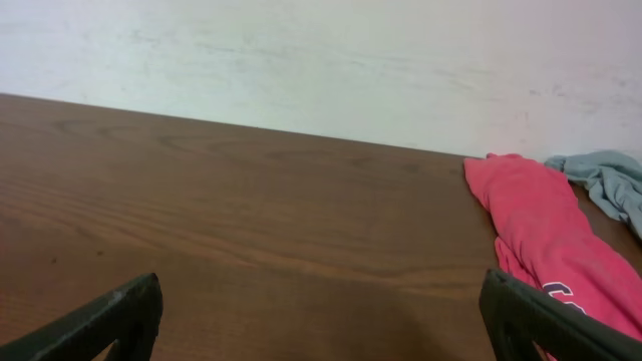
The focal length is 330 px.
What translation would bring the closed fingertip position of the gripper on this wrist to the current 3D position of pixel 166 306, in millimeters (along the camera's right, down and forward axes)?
(-130, 75, 183)

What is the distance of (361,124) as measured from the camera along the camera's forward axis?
1.950ft

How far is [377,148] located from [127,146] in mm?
418

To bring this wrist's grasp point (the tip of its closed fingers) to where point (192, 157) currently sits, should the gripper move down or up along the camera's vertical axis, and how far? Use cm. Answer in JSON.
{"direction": "up", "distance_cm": 6.8}

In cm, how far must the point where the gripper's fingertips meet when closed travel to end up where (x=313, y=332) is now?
19.8

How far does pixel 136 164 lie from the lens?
473 millimetres

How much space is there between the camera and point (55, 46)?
24.37 inches

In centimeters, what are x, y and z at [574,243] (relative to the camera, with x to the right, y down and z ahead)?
(27.9, 7.0, 35.1)

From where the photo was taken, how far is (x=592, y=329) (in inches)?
2.41

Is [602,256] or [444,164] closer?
[602,256]

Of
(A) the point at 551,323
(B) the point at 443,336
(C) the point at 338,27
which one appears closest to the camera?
(A) the point at 551,323

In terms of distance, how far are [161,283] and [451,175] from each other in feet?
1.45

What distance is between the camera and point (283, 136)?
0.60m

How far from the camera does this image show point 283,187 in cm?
45.7

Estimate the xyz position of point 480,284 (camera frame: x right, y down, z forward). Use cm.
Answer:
(16.7, 10.8, 33.1)

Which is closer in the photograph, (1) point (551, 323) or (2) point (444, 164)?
(1) point (551, 323)

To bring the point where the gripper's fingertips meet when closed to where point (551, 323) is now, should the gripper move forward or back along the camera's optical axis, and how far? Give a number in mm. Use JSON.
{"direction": "back", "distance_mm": 27}

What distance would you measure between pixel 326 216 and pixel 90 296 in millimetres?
251

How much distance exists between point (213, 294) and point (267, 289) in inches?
1.91

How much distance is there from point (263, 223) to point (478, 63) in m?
0.42

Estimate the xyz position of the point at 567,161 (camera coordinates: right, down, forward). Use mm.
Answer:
(420, -29, 544)

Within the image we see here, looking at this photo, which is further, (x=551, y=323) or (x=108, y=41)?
(x=108, y=41)

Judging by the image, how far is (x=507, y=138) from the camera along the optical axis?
572mm

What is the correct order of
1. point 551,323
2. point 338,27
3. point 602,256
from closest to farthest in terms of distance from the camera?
1. point 551,323
2. point 602,256
3. point 338,27

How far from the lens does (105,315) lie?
7.1 cm

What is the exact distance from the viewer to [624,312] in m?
0.29

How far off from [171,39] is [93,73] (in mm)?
192
